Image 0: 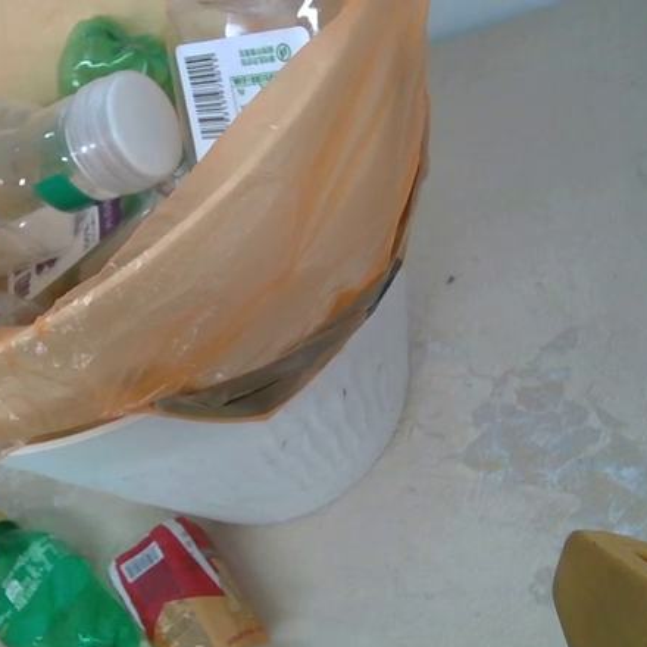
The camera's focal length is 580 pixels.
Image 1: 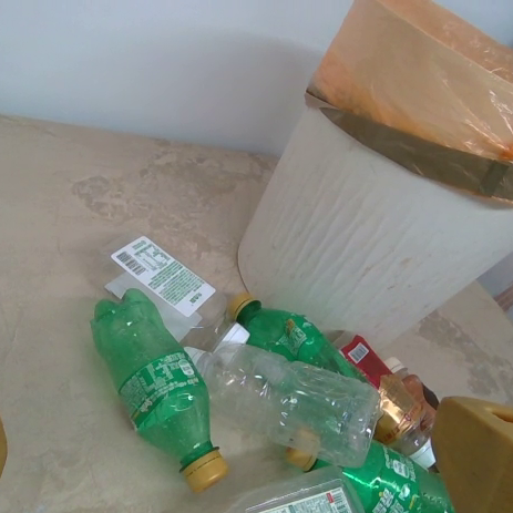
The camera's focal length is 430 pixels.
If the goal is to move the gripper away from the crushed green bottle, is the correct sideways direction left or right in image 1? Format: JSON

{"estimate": "right"}

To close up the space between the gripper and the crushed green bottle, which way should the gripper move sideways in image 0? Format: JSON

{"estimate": "left"}

